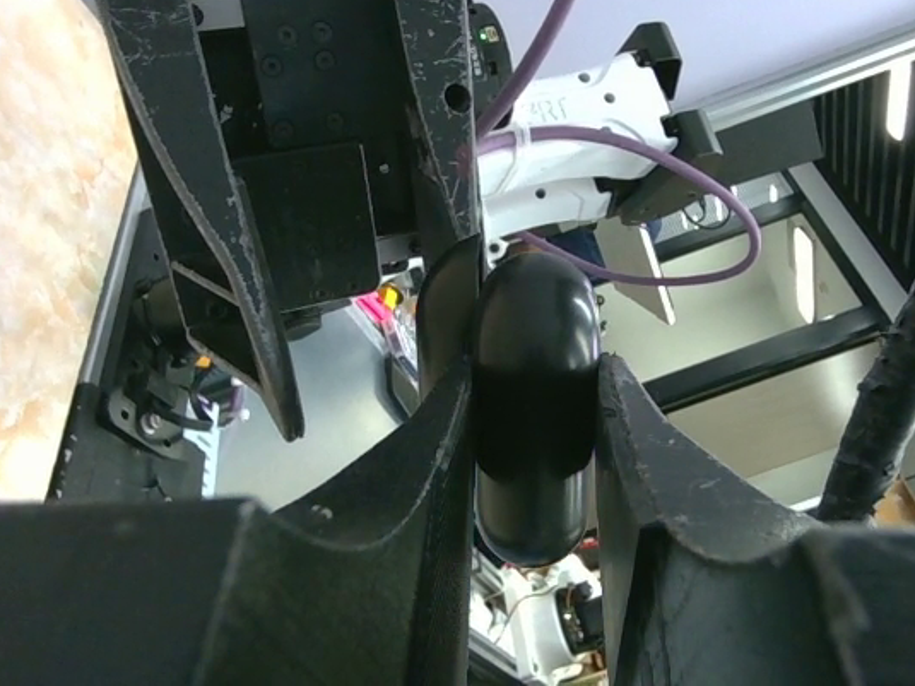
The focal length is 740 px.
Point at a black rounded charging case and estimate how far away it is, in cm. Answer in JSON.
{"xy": [534, 387], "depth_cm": 13.3}
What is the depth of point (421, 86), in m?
0.201
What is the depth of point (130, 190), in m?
0.569
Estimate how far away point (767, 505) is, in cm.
7.7
